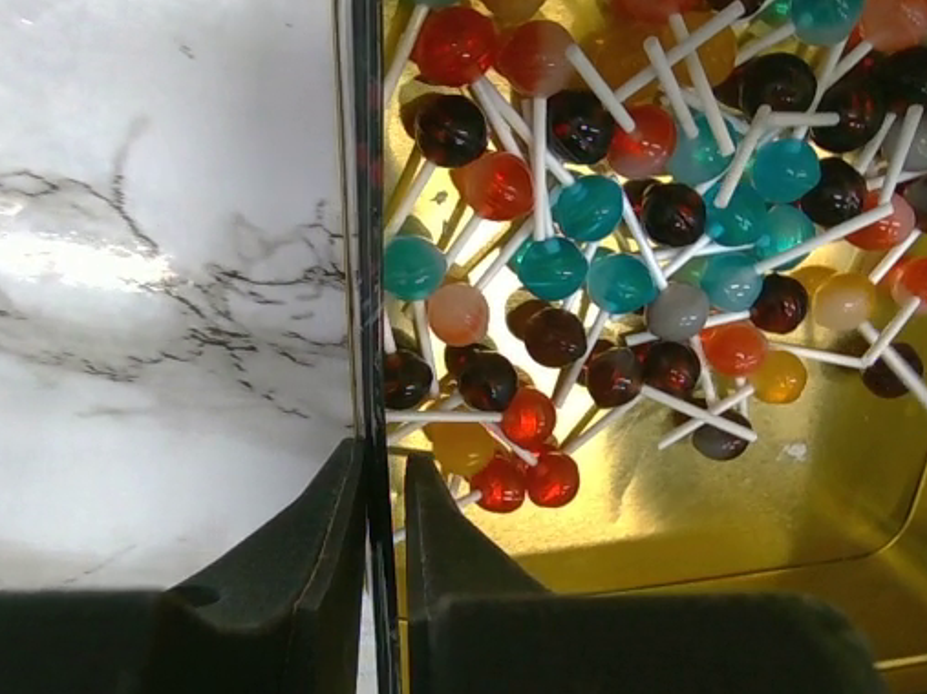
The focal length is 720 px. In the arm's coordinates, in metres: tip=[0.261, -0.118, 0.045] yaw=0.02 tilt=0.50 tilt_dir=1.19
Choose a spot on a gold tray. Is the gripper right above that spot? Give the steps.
Gold tray: pixel (860, 484)
Spot straight below the gripper: (381, 429)
Gap right in the picture: about 0.144 m
Gap up in the picture: about -0.038 m
Picture right, in the arm's axes = (cos(yaw), sin(yaw)) = (cos(0.02), sin(0.02)) = (1.000, 0.020)
Picture up, in the arm's axes = (-sin(yaw), cos(yaw)) = (-0.020, 1.000)
Move = gap right * picture right + gap up * picture up = 0.144 * (1.000, 0.020) + (-0.038) * (-0.020, 1.000) = (0.145, -0.035) m
Goal = tip + move = (0.261, -0.118) + (0.145, -0.035) = (0.406, -0.153) m
Length of the move = sqrt(0.145^2 + (-0.035)^2) = 0.149 m
Lined up (within 0.02 m)? 0.149 >= 0.02, so no
